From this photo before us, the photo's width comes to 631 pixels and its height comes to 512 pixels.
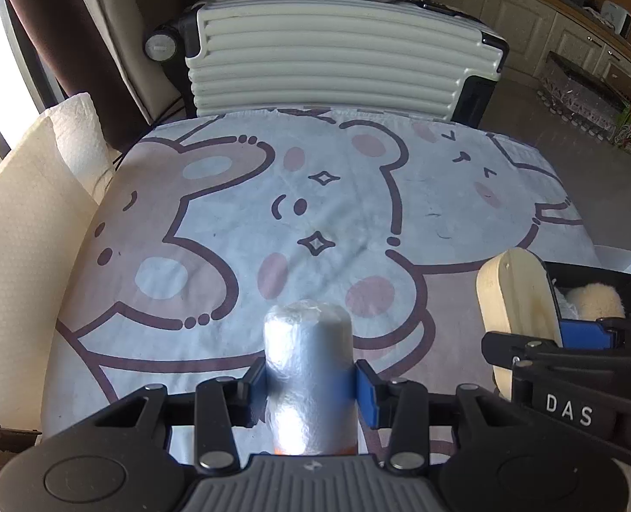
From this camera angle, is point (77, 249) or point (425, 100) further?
point (425, 100)

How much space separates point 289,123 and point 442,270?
298mm

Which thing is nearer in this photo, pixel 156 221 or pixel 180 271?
pixel 180 271

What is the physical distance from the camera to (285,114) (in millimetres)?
463

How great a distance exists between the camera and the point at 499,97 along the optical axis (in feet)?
3.224

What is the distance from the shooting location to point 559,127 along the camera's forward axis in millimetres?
957

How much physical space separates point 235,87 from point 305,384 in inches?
17.94

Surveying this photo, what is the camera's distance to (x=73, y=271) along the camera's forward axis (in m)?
0.329

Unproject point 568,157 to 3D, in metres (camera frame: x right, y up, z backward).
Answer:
(0.880, 0.378, -0.845)

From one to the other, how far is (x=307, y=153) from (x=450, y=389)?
329 millimetres

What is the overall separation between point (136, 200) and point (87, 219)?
0.292 feet

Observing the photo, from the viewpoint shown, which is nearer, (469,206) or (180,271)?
(180,271)

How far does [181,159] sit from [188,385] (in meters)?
0.308

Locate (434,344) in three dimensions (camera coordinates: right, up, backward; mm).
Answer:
(111, -80, -279)

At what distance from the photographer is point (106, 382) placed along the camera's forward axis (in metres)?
0.252

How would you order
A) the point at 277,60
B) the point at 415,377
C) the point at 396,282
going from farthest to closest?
the point at 277,60
the point at 396,282
the point at 415,377

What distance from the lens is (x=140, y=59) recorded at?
14.18 inches

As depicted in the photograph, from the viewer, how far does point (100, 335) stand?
27.9 cm

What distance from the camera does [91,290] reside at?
31.0 centimetres

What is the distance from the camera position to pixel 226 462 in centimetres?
5.6

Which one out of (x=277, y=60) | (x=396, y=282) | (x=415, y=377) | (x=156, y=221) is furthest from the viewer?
(x=277, y=60)

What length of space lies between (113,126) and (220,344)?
0.411 meters

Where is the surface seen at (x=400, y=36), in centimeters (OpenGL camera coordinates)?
(11.8, 31.5, -37.1)
